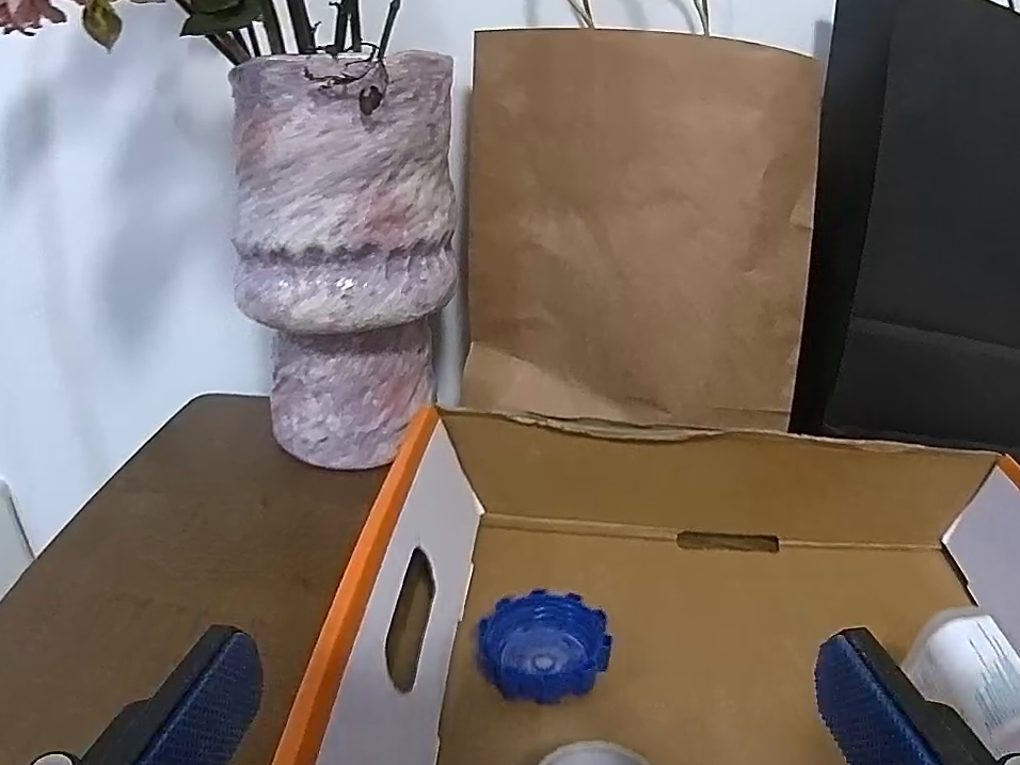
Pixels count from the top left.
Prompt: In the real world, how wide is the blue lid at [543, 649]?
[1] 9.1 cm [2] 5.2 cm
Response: [2]

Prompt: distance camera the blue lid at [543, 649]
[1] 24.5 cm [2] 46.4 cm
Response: [1]

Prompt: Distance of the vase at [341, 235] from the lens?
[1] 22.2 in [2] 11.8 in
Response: [2]

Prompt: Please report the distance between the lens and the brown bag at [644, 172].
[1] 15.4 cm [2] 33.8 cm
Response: [2]

